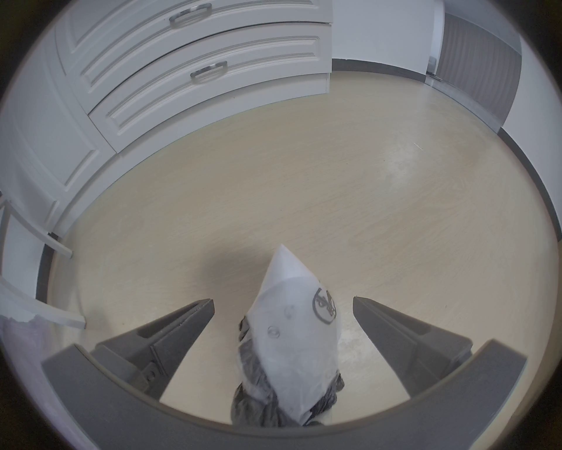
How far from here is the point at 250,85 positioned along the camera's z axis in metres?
0.365

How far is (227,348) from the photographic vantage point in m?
0.135

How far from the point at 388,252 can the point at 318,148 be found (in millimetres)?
224

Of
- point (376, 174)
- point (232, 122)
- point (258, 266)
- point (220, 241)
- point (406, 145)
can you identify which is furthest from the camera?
point (232, 122)

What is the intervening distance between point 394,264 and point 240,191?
0.247m

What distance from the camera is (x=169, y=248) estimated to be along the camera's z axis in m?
0.209

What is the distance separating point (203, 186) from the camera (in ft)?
0.874

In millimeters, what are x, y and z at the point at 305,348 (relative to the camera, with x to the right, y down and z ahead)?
(14, 72, 73)

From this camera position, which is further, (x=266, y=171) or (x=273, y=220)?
(x=266, y=171)

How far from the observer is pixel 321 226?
193 millimetres

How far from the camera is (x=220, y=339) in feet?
0.459

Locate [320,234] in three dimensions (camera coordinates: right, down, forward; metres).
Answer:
(0.050, 0.011, 0.188)

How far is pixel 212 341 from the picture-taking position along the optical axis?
0.456 feet

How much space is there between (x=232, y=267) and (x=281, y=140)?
0.897ft

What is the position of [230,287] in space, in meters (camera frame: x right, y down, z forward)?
(-0.061, 0.074, 0.170)

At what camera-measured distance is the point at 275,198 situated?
0.226m

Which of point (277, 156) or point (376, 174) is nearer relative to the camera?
point (376, 174)

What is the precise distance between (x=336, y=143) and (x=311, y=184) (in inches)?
5.27

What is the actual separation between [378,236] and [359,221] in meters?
0.032

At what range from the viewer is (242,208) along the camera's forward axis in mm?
225

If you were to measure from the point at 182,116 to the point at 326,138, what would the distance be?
446mm

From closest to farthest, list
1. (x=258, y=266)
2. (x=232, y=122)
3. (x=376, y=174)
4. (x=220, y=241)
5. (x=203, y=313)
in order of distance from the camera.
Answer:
(x=203, y=313) → (x=258, y=266) → (x=220, y=241) → (x=376, y=174) → (x=232, y=122)

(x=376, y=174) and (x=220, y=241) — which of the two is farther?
(x=376, y=174)
